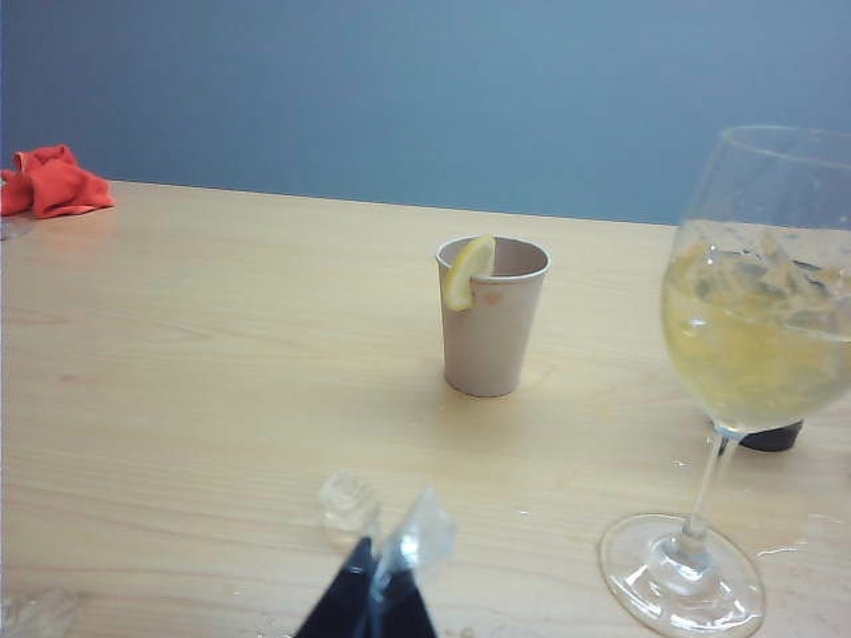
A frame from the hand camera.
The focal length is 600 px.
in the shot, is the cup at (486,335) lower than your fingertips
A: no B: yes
A
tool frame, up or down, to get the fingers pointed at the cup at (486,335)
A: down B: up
A
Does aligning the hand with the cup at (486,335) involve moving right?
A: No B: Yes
B
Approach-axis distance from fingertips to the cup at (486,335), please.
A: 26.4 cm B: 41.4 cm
A
